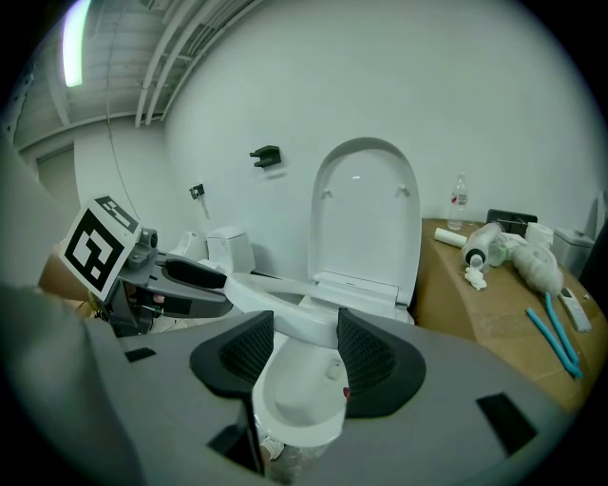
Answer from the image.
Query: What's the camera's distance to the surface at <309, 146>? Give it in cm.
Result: 68.2 cm
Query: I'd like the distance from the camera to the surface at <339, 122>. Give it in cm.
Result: 56.1 cm
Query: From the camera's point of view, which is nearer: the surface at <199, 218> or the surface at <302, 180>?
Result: the surface at <302, 180>
